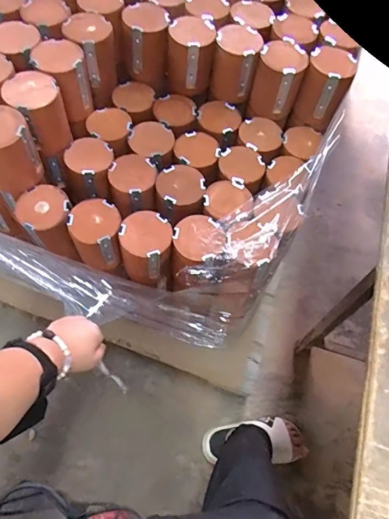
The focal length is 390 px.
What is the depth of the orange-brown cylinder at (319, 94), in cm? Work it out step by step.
Endpoints: (339, 48), (313, 129)
Physical size ≈ 14.4 cm
Apparent size = √((339 - 313)² + (129 - 48)²) = 85 px
Depth = focal length × physical size / apparent size = 390 × 14.4 / 85 = 66.1 cm
